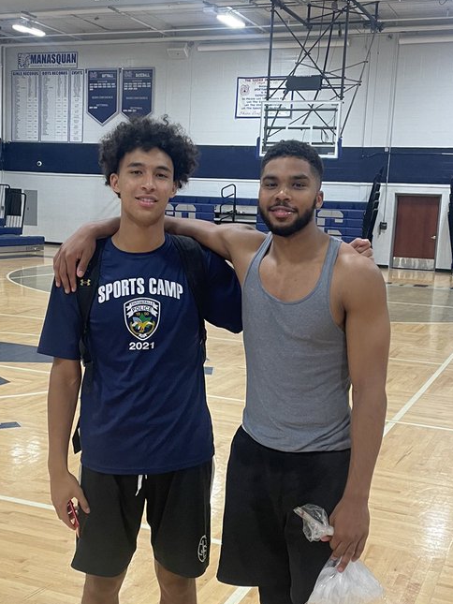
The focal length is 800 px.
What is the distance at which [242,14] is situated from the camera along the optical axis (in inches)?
771

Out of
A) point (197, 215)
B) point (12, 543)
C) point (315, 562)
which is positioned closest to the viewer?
point (315, 562)

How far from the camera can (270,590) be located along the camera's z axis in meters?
2.05

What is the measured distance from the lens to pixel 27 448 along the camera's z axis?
192 inches

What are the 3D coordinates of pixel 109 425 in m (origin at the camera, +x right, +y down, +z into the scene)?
(-0.30, 0.32, 2.05)

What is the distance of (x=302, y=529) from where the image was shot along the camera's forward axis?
1.93 m

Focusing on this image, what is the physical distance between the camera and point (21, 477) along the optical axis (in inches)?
172

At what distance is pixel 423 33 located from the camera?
20.4 metres

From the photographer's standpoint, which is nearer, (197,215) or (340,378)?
(340,378)

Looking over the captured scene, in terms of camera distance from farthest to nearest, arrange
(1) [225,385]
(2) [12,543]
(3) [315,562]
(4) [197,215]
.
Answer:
(4) [197,215]
(1) [225,385]
(2) [12,543]
(3) [315,562]

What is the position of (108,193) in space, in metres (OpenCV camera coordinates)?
(-3.59, -3.27, 24.08)

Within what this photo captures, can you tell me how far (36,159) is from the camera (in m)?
24.7

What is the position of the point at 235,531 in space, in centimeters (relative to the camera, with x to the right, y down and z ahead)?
(2, 59, 202)

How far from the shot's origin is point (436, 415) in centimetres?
615

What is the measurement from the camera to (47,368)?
7.26 meters

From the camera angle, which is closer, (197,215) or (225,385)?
(225,385)

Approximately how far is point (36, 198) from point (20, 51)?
4.45 metres

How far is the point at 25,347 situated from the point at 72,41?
1769 cm

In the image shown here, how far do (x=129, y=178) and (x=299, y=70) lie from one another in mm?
20543

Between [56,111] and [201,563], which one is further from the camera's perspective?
[56,111]

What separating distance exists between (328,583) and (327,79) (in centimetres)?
1596

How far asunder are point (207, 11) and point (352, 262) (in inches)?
727

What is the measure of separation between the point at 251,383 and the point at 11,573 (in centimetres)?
175
